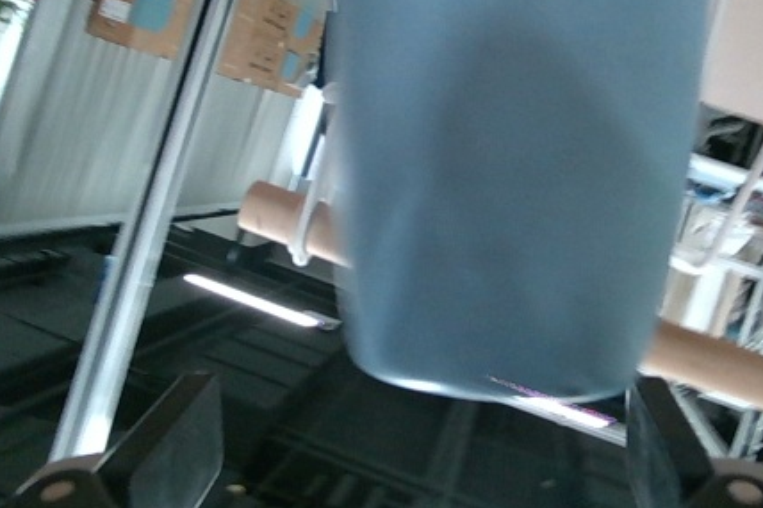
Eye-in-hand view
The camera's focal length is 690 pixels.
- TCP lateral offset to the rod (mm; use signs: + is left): -74
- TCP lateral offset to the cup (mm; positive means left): -19
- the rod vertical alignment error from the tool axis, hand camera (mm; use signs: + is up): 12
